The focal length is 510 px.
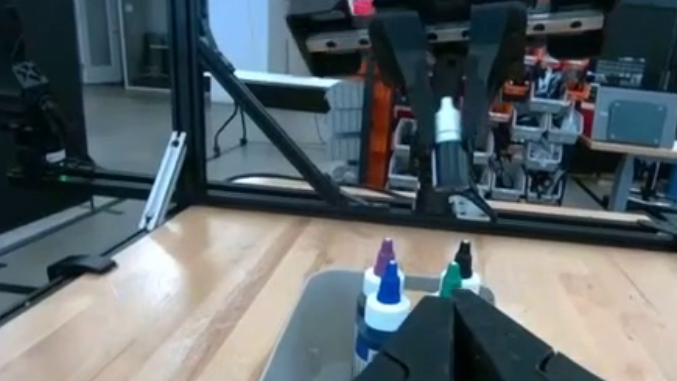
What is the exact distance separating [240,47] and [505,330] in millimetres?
5137

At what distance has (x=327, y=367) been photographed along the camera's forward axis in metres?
0.39

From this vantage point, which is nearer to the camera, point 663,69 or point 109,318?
point 109,318

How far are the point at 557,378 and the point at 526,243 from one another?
65.8 centimetres

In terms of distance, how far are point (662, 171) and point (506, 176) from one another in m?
1.85

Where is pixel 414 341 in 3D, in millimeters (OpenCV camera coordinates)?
(12, 24, 77)

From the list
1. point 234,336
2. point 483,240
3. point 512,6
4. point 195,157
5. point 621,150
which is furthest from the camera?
point 621,150

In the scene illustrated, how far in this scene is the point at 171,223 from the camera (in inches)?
27.76

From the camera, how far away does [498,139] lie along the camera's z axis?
2.24 m

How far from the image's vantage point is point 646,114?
202.3 cm

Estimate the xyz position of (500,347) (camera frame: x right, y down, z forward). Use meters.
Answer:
(0.024, 0.024, 0.073)

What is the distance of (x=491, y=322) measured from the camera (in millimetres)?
83

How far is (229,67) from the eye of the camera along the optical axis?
729 mm

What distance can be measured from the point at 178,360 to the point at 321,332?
115mm

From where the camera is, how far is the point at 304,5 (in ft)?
0.97

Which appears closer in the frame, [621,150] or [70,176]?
[70,176]

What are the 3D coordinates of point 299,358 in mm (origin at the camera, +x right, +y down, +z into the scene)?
(-26, 116, 347)

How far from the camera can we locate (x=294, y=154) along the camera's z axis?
73.0 cm

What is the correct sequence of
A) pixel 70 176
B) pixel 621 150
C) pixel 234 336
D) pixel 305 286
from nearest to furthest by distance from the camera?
pixel 305 286, pixel 234 336, pixel 70 176, pixel 621 150

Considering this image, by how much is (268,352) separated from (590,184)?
2.90m

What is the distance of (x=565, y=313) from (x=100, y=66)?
526.8 cm

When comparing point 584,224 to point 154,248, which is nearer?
point 154,248

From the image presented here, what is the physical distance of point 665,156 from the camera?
196.6 centimetres
